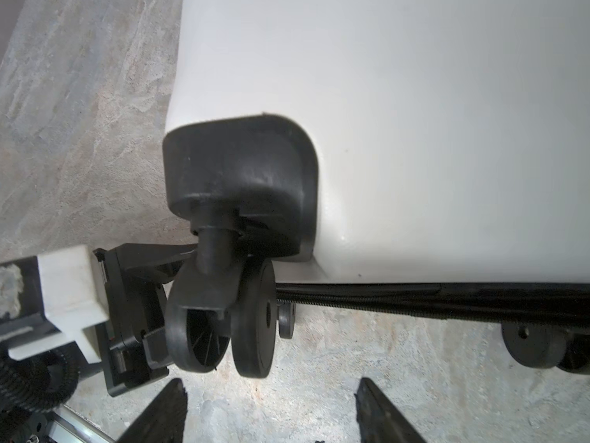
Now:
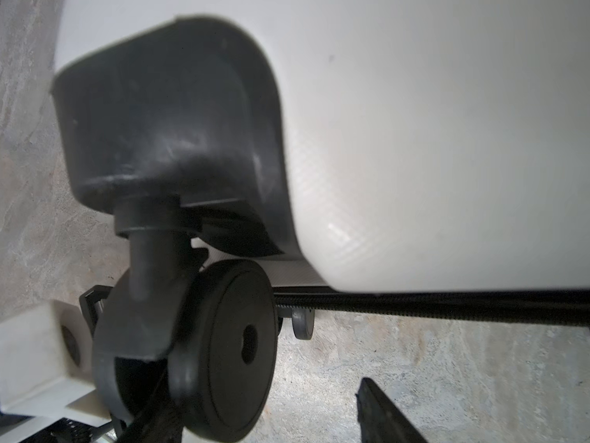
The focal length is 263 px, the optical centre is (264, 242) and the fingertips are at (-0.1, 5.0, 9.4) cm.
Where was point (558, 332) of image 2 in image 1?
[495, 326]
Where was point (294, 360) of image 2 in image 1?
[286, 349]
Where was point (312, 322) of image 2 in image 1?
[293, 323]
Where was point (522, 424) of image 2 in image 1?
[469, 401]
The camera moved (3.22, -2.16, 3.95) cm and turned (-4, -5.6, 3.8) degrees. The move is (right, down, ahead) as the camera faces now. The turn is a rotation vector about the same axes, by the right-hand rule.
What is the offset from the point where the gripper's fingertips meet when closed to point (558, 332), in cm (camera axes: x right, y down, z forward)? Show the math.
In image 1: (495, 326)
Lens distortion: small
With the camera's turn undone = (495, 326) rotated by (4, 5.6, -3.8) degrees = (545, 296)
Shift in y = 296 - 332 = -36 px
Pixels from centre = 296 - 242 = 54 px
Depth = (focal length · move down - pixels from centre · move ahead) / shift = (263 · (-2.16) - 54 · 3.95) / (-36) = (-568.08 - 213.3) / (-36) = -781.38 / (-36) = 21.7 cm
Right of the camera ≈ 24.3 cm
Down from the camera ≈ 6.8 cm
From the fingertips = (right, down, depth) - fingertips = (24.3, 6.8, 21.7) - (-0.1, 5.0, 9.4) = (24.4, 1.8, 12.3) cm
Would closing now pinch that exact spot? no
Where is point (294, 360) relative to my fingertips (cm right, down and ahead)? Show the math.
In image 1: (286, 349)
Lens distortion: small
With the camera's turn undone = (286, 349) rotated by (4, 5.6, -3.8) degrees = (318, 327)
Shift in y = 327 - 360 = -33 px
Pixels from centre = 327 - 242 = 85 px
Depth = (focal length · move down - pixels from centre · move ahead) / shift = (263 · (-2.16) - 85 · 3.95) / (-33) = (-568.08 - 335.75) / (-33) = -903.83 / (-33) = 27.4 cm
Right of the camera ≈ 3.1 cm
Down from the camera ≈ 11.4 cm
From the fingertips = (right, down, depth) - fingertips = (3.1, 11.4, 27.4) - (-0.1, 5.0, 9.4) = (3.2, 6.4, 18.0) cm
Would closing now pinch that exact spot? no
